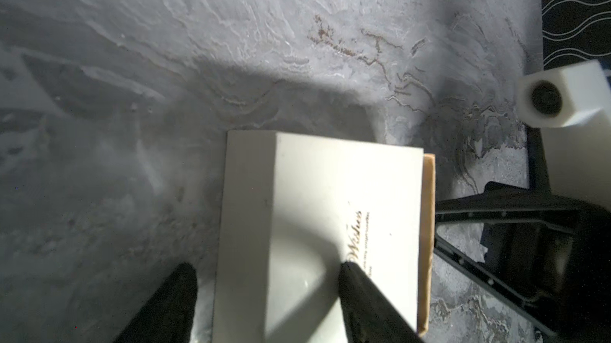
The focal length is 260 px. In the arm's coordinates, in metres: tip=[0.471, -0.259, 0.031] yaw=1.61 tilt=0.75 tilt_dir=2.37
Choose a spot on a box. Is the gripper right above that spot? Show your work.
Box: pixel (325, 201)
Going straight down, the gripper lands at: (267, 279)
Offset right in the picture ≈ 0.013 m
Offset up in the picture ≈ 0.029 m
Picture right, in the arm's axes = (cos(yaw), sin(yaw)) = (cos(1.61), sin(1.61)) = (-0.039, 0.999)
Picture up, in the arm's axes = (-sin(yaw), cos(yaw)) = (-0.999, -0.039)
Move = offset right × picture right + offset up × picture up = 0.013 × (-0.039, 0.999) + 0.029 × (-0.999, -0.039) = (-0.029, 0.012) m
Target = tip + move = (0.471, -0.259) + (-0.029, 0.012) = (0.442, -0.247) m
Distance to move = √((-0.029)² + 0.012²) = 0.031 m
Lined up (within 0.02 m)? 0.031 ≥ 0.02, so no
